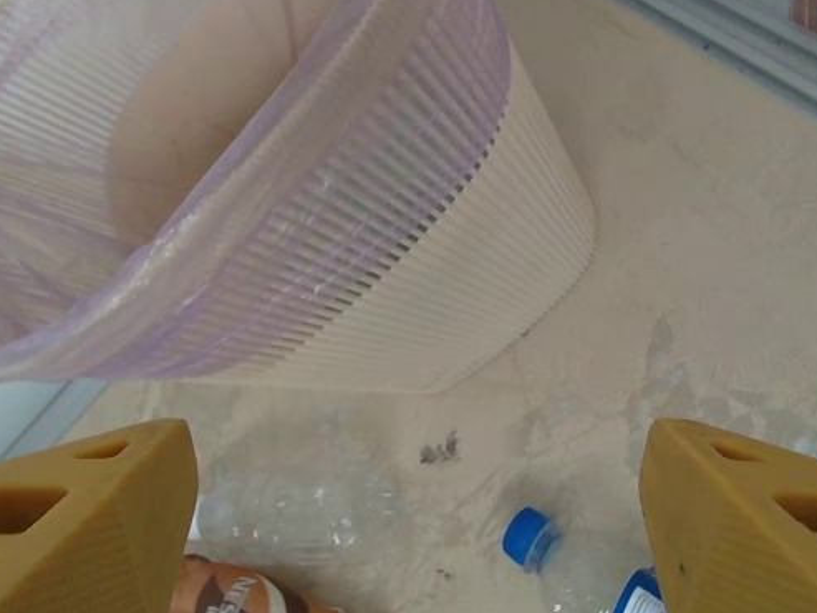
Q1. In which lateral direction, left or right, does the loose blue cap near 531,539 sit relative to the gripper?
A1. right

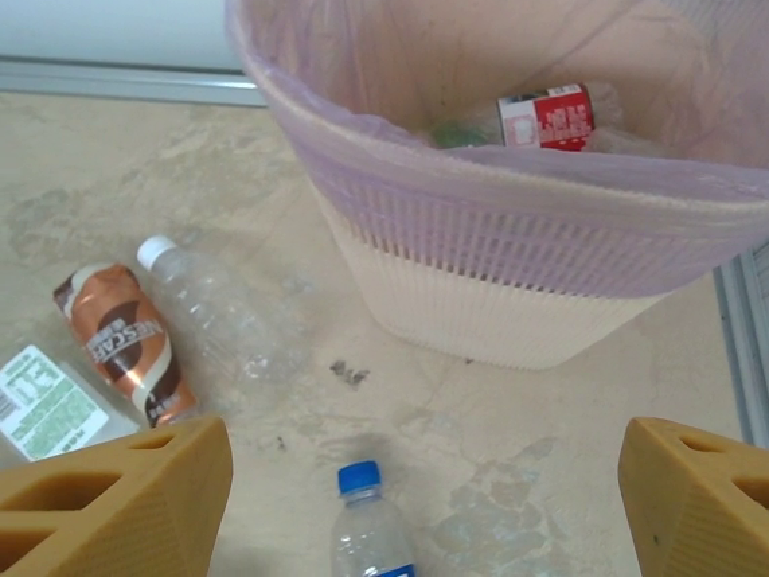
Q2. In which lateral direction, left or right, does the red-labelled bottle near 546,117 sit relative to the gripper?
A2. right

